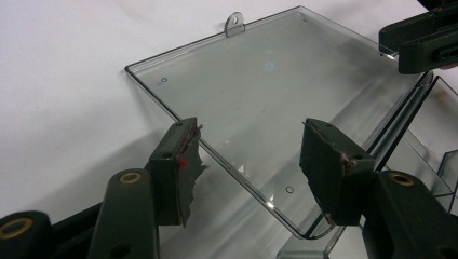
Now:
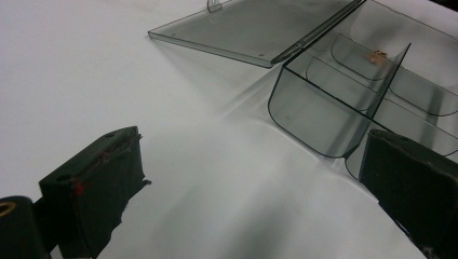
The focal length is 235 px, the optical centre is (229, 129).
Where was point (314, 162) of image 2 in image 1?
out of view
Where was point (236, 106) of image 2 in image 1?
[230, 232]
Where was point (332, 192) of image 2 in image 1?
out of view
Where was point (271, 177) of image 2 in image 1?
out of view
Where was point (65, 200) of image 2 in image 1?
on the gripper
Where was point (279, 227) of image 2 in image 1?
out of view
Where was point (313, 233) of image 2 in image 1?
out of view
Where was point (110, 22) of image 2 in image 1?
[72, 31]
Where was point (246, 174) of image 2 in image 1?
out of view
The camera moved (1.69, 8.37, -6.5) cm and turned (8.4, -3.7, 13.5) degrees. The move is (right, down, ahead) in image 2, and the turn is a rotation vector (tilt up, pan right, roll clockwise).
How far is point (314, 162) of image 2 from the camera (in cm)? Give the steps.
In image 1: out of view, so can't triangulate
Estimated depth ≈ 15.5 cm
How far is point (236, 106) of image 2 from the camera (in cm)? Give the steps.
In image 1: (230, 232)
Lens distortion: small
Corrected for the turn = (230, 232) rotated by (-8.4, 3.7, -13.5) degrees = (276, 271)
Parallax in y = 271 - 106 = 165 px
Pixels from centre = 271 - 129 = 142 px
Depth = (focal length * move down - pixels from centre * move ahead) / parallax = (235 * 8.37 - 142 * (-6.5)) / 165 = (1966.95 - (-923)) / 165 = 2889.95 / 165 = 17.5 cm
